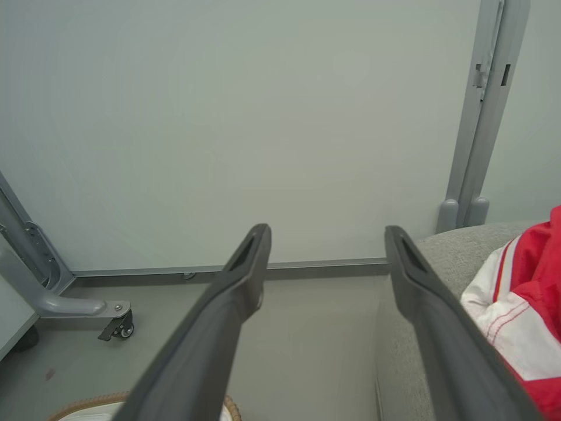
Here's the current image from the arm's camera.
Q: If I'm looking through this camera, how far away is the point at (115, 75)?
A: 52.1 cm
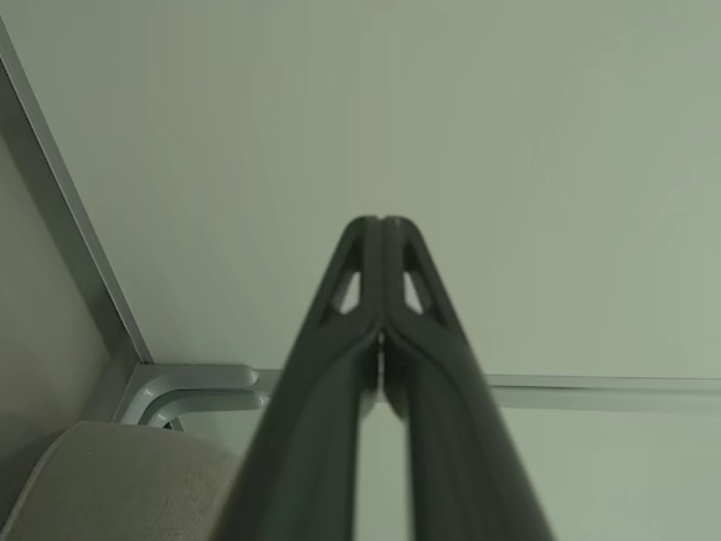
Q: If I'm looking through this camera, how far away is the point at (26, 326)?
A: 76.5 cm
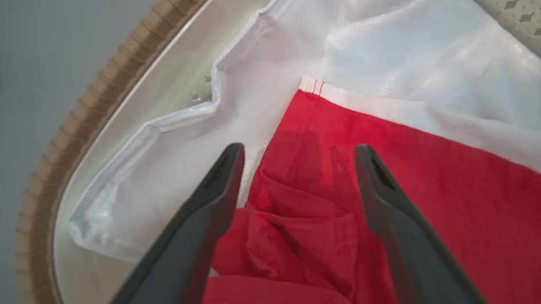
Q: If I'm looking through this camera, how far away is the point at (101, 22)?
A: 27.3 cm
